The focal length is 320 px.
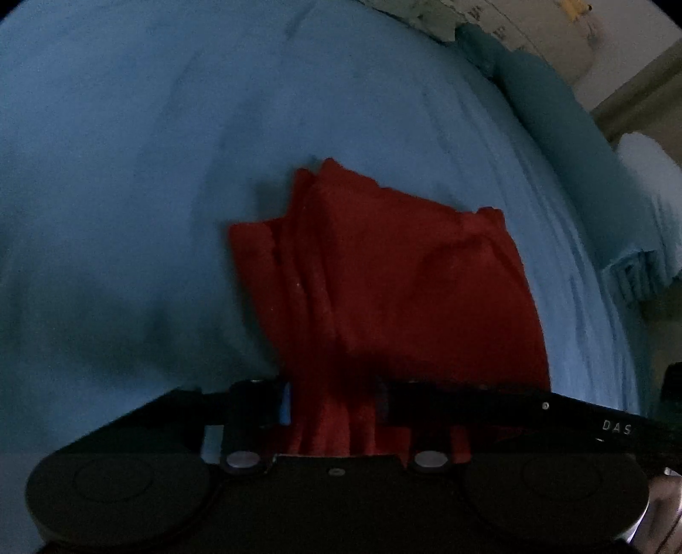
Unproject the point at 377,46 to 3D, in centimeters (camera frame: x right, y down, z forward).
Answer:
(6.5, -40.9, 39.7)

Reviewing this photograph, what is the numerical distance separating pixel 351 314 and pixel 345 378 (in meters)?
0.03

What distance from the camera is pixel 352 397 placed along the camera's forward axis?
0.438 feet

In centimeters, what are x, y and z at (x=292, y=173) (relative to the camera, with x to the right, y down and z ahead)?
(-2.9, -7.5, 18.4)

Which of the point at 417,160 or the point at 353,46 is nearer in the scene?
the point at 417,160

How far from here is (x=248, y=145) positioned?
17.6cm

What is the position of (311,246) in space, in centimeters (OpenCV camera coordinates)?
(-1.4, -2.3, 15.4)

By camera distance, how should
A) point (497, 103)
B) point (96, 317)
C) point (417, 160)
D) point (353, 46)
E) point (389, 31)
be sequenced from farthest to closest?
1. point (497, 103)
2. point (389, 31)
3. point (353, 46)
4. point (417, 160)
5. point (96, 317)

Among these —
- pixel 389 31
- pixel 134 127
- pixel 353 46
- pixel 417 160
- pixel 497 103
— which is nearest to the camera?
pixel 134 127

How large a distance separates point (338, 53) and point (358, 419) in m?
0.40

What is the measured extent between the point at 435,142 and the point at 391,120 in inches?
2.43

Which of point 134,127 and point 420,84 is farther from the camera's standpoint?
point 420,84

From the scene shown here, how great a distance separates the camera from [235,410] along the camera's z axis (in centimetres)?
8.3

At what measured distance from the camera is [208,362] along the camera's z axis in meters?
0.12

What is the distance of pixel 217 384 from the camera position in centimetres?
11.7

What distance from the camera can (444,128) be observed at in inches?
13.44

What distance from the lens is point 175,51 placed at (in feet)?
0.60

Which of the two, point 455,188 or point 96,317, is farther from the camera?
point 455,188

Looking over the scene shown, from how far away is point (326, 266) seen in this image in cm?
15.2

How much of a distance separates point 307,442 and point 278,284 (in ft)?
0.23

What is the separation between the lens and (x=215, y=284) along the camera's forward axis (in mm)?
134

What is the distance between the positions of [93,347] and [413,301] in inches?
6.21

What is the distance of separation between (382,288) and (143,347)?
4.65 inches
